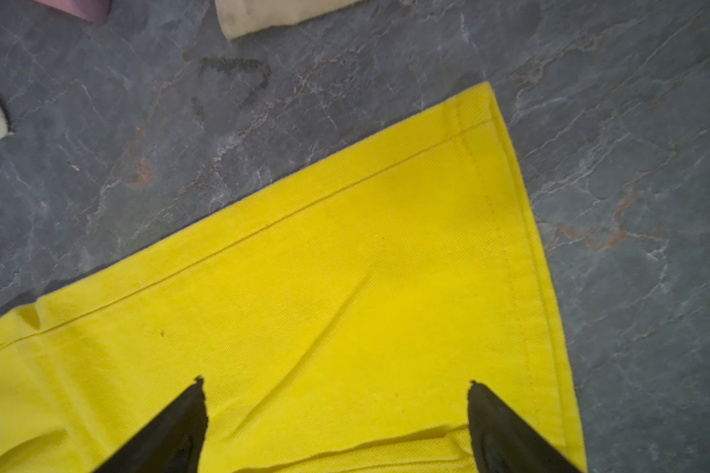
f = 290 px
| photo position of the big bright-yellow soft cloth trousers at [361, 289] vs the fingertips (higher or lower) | higher |
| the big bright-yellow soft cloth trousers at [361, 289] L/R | right |
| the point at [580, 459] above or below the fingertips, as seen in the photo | below |
